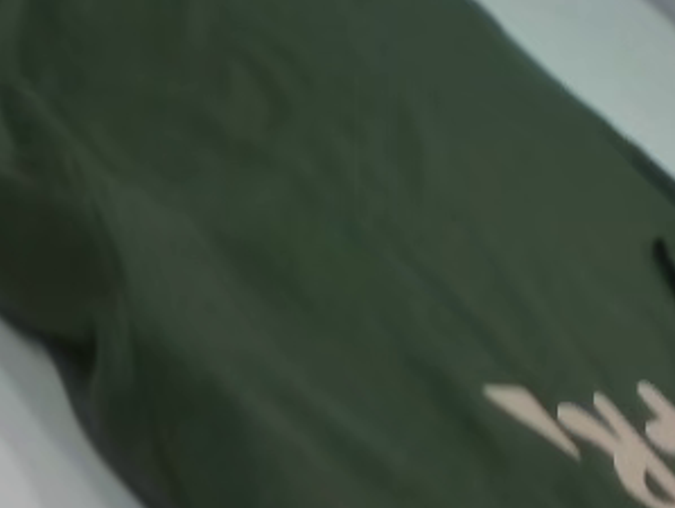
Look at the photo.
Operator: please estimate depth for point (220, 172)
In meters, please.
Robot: Around 0.432 m.
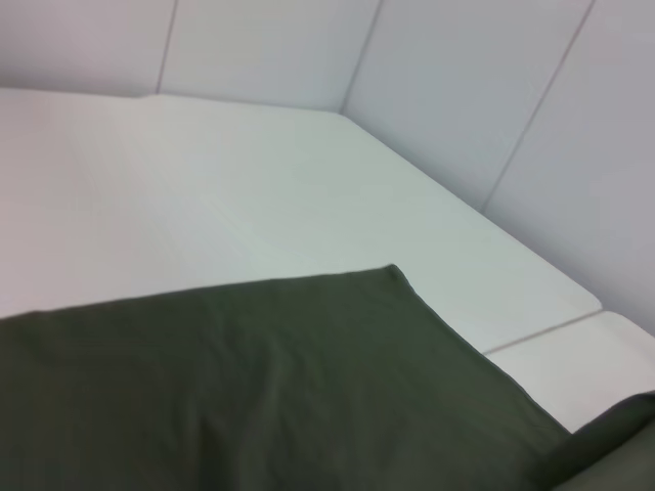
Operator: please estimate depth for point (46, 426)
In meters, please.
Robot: Around 0.386 m.
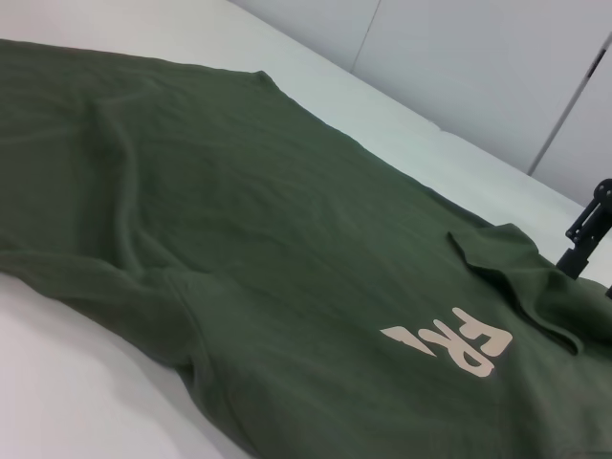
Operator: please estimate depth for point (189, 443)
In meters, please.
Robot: Around 0.252 m.
